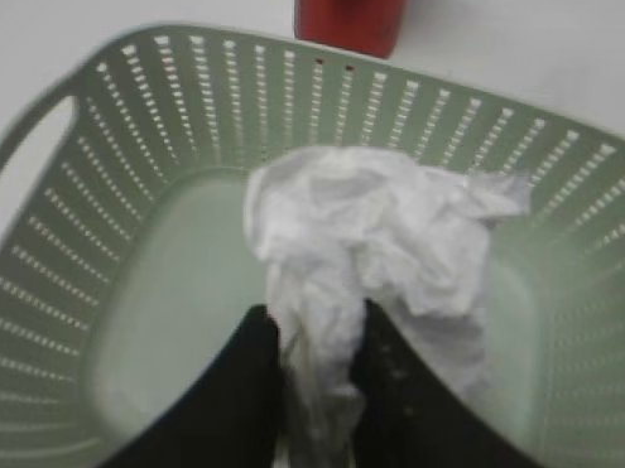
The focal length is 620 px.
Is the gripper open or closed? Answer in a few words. Mostly closed, pinching something white.
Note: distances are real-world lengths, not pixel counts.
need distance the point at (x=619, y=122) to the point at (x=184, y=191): Taking depth into account, the point at (x=619, y=122) and the point at (x=184, y=191) are 0.208 m apart.
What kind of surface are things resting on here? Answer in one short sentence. They are resting on a plain white surface.
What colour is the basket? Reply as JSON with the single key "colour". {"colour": "green"}
